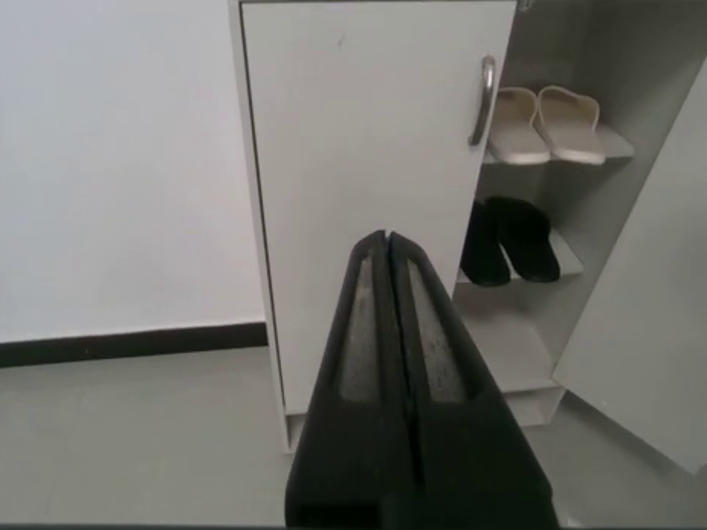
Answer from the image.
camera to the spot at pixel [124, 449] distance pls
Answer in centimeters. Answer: Approximately 87.7cm.
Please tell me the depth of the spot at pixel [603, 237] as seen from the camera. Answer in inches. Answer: The depth is 28.2in.
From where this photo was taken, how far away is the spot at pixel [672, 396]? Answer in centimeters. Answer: Somewhere near 70.6cm.
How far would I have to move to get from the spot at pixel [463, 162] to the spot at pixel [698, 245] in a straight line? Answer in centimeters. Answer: It comes to 31.2cm.
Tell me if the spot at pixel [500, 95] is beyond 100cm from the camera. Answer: no
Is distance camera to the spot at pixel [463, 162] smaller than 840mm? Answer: yes
